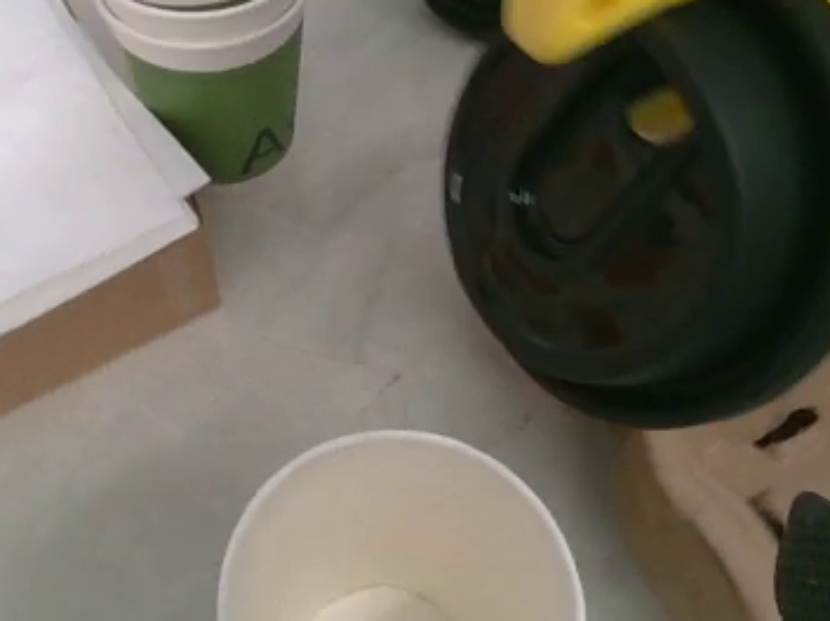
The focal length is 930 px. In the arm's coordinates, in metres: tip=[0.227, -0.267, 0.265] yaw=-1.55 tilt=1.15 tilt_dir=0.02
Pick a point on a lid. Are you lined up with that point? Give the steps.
Lid: at (666, 208)
Where the gripper would land, going straight down: below the picture
Offset right in the picture ~ 0.055 m
Offset up in the picture ~ 0.061 m
Picture right, in the arm's axes = (cos(yaw), sin(yaw)) = (cos(-1.55), sin(-1.55)) = (0.021, -1.000)
Picture up, in the arm's axes = (-sin(yaw), cos(yaw)) = (1.000, 0.021)
Move = offset right * picture right + offset up * picture up = 0.055 * (0.021, -1.000) + 0.061 * (1.000, 0.021) = (0.062, -0.054) m
Target = tip + move = (0.227, -0.267) + (0.062, -0.054) = (0.289, -0.321) m
Length of the move = sqrt(0.062**2 + (-0.054)**2) = 0.082 m
Lined up (within 0.02 m)? 0.082 >= 0.02, so no
